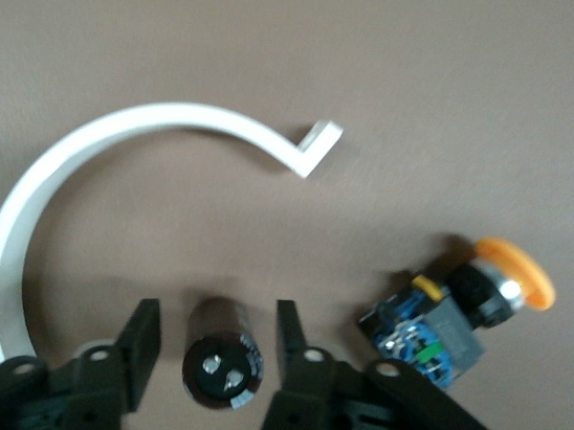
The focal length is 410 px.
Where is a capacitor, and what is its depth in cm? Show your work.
Pixel: (223, 366)
Endpoints: (185, 353), (260, 353)
Apparent size = 260 − 185 = 75 px
True size ≈ 2.6 cm
Depth = focal length × true size ÷ apparent size = 410 × 2.6 ÷ 75 = 14.2 cm
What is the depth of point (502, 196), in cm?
19.7
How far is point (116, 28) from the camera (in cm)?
18.2
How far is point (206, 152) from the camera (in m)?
0.19
